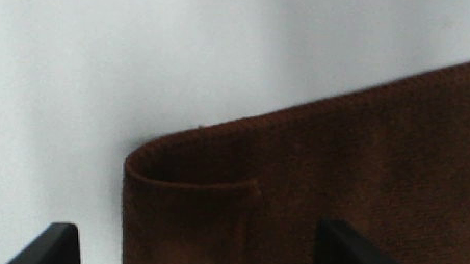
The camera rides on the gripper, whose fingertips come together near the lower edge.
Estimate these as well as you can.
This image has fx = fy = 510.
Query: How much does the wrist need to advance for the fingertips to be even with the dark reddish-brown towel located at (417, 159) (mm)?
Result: Around 40 mm forward.
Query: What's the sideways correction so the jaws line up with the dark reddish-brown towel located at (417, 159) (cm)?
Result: 6.8 cm right, approximately.
